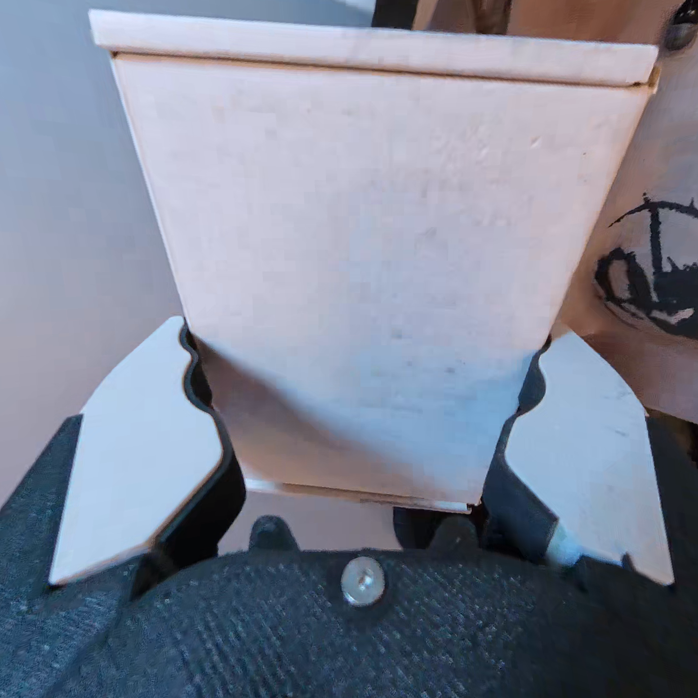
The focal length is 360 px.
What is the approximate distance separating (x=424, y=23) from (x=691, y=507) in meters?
0.160

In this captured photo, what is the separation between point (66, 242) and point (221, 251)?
0.125 metres

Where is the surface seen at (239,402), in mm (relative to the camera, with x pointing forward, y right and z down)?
(128, -37, 18)

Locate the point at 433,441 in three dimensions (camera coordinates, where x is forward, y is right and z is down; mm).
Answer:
(129, 31, 32)

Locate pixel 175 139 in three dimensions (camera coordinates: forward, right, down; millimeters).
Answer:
(78, -37, -46)

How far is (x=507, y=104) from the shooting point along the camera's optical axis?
0.066 meters

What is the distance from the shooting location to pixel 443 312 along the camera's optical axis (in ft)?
0.317

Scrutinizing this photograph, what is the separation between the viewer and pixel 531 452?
7.2 cm

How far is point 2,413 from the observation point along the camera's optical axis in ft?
0.567

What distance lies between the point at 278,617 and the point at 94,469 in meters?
0.047

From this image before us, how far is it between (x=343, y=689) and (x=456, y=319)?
7.8 cm

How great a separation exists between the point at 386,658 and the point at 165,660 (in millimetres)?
26

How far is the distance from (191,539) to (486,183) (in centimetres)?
9.1

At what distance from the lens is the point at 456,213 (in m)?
0.080

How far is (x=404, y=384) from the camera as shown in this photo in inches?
4.49

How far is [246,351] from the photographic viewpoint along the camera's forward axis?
113 mm

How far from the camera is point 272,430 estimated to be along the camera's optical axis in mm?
135

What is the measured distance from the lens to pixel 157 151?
0.263 ft
